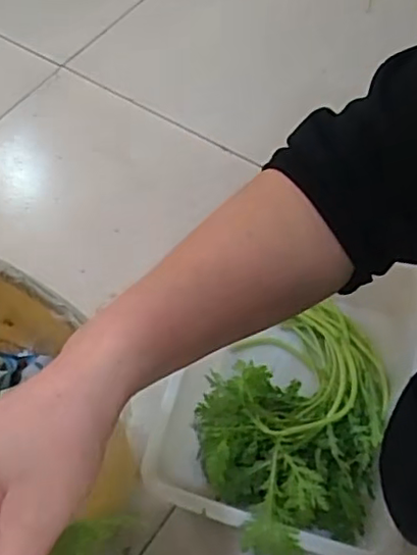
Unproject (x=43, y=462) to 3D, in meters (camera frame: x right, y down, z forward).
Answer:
(-0.067, 0.074, 0.265)

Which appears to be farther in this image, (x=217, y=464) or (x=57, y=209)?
(x=57, y=209)

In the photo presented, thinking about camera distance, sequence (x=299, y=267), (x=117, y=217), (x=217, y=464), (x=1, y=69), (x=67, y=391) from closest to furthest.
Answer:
(x=67, y=391)
(x=299, y=267)
(x=217, y=464)
(x=117, y=217)
(x=1, y=69)

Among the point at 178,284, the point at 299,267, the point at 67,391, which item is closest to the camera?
the point at 67,391

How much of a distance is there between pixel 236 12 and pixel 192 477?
803 mm

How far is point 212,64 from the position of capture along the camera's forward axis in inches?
42.70

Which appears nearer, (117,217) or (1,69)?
(117,217)

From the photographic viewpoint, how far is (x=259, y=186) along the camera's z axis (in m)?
0.35

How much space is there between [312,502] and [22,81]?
1.41m

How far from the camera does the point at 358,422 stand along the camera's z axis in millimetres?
658

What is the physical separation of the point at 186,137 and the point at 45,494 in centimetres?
75.6

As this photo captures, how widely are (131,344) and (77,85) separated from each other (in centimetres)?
81.7

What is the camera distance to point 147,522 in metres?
0.68

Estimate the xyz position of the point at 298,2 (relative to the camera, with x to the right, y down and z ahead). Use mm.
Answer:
(169, -517, 1146)

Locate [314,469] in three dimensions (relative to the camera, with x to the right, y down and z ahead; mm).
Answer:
(102, 184, 638)

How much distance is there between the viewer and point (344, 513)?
0.66 m

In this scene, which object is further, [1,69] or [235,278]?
[1,69]

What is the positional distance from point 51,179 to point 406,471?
67.0cm

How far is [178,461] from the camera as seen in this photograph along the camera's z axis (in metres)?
0.69

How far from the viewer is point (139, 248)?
859 millimetres

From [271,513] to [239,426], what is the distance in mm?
88

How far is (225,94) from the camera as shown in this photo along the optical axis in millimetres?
1036

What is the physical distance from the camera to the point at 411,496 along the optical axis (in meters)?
0.42
